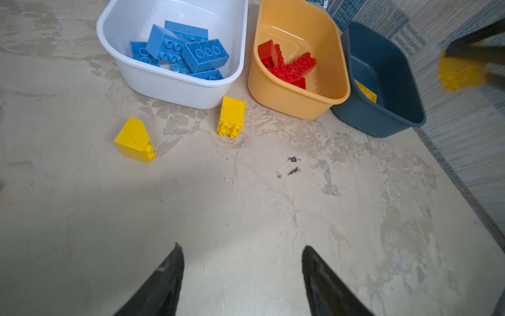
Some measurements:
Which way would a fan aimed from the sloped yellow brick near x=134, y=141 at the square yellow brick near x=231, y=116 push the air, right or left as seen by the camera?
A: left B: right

B

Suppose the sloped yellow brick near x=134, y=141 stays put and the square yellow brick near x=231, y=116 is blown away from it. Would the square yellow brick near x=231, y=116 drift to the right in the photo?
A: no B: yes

B

